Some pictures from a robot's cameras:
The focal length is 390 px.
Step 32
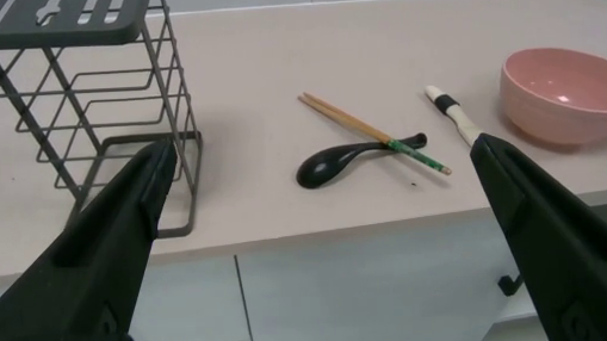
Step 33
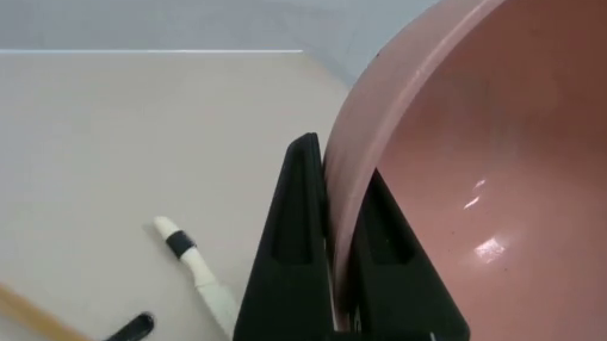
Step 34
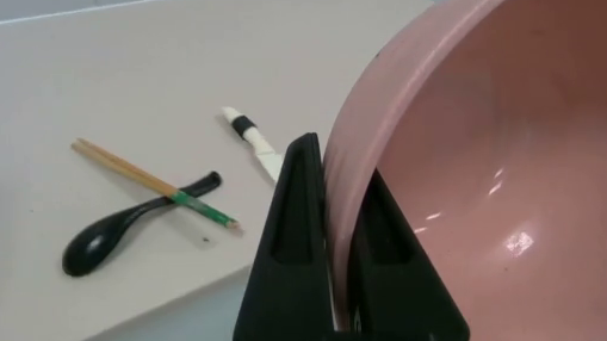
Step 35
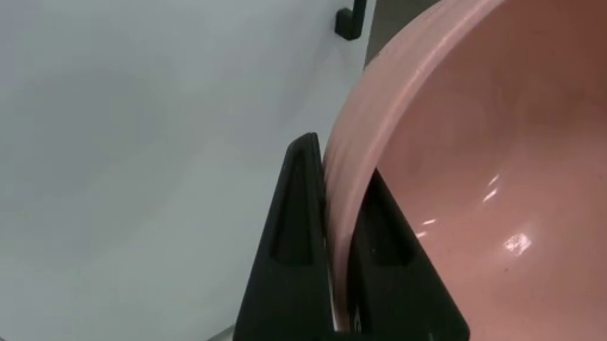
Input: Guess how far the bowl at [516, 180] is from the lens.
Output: 15.9 cm
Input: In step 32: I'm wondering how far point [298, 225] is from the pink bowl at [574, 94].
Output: 40.3 cm
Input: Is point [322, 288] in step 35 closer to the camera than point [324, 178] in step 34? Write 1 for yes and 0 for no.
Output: 1
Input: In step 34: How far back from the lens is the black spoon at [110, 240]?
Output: 35.2 cm
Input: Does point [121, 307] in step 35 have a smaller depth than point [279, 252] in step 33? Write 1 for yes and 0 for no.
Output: 0
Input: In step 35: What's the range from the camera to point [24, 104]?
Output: 24.5 cm
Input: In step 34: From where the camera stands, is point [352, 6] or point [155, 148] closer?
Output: point [155, 148]
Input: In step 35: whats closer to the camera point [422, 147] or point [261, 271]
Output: point [261, 271]
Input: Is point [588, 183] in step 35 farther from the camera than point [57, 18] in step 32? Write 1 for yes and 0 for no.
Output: 0
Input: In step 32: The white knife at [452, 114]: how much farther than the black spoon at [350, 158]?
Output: 8.3 cm
